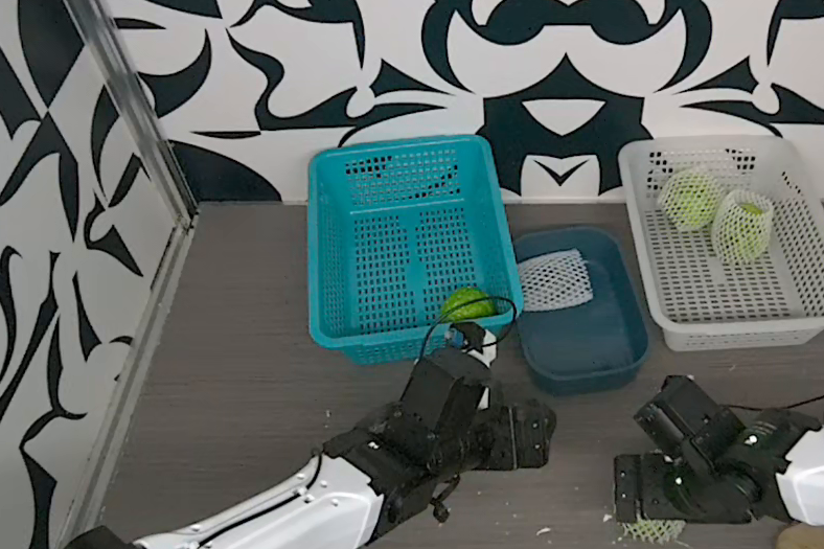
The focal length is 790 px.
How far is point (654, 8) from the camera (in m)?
1.03
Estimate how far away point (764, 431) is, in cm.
63.8
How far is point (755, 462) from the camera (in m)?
0.62
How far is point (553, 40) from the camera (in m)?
1.06
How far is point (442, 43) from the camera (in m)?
1.06
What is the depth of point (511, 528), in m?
0.91
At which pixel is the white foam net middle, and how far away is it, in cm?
(740, 227), 110.2 cm
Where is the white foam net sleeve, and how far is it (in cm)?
(688, 196), 113.7 cm
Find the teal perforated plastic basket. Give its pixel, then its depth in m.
(397, 227), 1.195 m
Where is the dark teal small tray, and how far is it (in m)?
(585, 316), 1.106 m
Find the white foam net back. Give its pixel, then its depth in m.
(558, 278), 1.084 m
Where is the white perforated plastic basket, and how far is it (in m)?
(738, 245), 1.116 m
